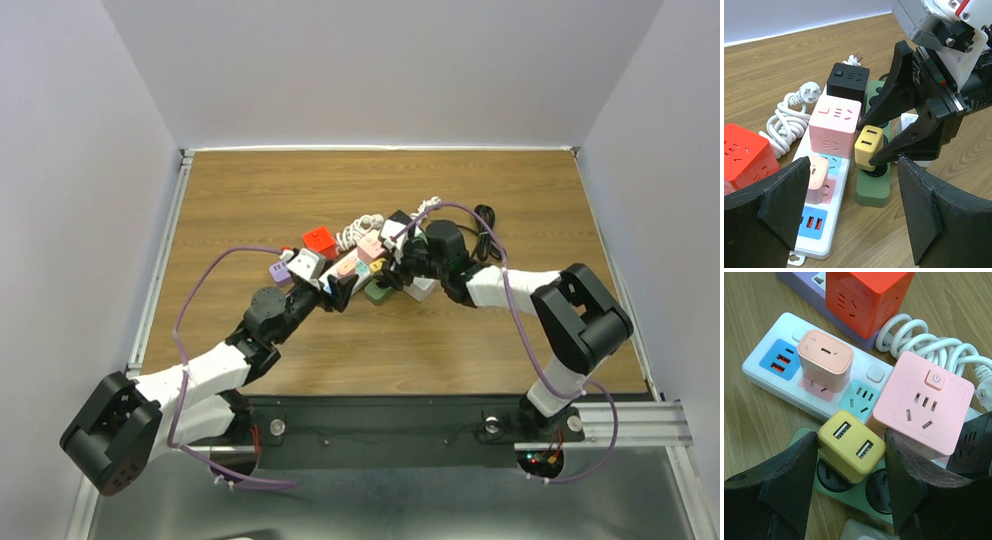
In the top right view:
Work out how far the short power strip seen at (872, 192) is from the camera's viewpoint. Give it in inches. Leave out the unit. 11.2
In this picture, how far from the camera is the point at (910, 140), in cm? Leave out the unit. 21.2
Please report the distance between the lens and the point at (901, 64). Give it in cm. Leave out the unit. 21.1
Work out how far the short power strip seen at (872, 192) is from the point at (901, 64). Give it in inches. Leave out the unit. 6.4
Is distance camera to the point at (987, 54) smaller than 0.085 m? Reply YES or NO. NO.
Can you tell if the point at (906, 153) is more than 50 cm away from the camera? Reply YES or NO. NO.
